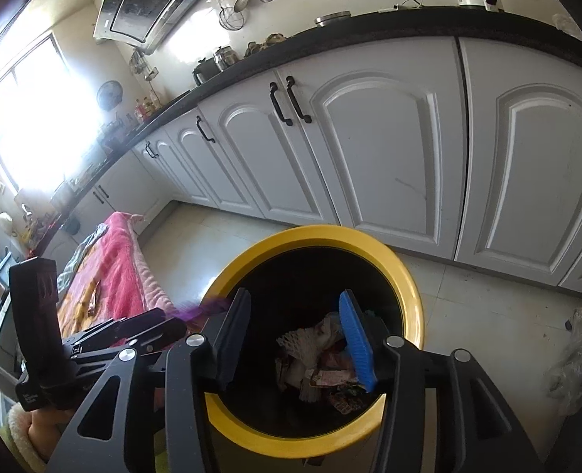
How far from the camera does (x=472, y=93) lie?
0.832 ft

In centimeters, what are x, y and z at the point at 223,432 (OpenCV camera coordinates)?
(-6.7, 19.3, 16.6)

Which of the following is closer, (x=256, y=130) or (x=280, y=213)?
(x=256, y=130)

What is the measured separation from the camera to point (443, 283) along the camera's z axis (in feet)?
2.07

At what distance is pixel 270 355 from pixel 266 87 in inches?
23.28

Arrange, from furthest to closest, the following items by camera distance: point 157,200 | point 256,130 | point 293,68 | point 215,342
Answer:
1. point 157,200
2. point 256,130
3. point 293,68
4. point 215,342

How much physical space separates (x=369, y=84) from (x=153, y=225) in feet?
6.34

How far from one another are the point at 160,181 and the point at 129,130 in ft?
2.55

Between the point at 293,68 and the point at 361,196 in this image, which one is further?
the point at 361,196

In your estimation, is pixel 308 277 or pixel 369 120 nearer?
pixel 308 277

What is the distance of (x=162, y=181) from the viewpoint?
1640 millimetres

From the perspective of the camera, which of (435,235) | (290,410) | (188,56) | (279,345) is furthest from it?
(188,56)

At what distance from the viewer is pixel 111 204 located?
1444 mm

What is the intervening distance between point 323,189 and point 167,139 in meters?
0.87

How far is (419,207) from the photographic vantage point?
53.6 centimetres

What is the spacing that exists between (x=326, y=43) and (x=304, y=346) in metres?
0.55

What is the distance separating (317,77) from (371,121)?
0.487 feet

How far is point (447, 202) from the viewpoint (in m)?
0.47

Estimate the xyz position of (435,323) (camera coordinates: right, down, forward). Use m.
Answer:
(0.423, 0.257, 0.568)

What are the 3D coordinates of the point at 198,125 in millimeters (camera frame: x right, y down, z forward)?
(-344, -410, 756)

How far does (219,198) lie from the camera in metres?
1.24

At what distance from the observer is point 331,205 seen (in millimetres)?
748

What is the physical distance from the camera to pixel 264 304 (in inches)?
14.11
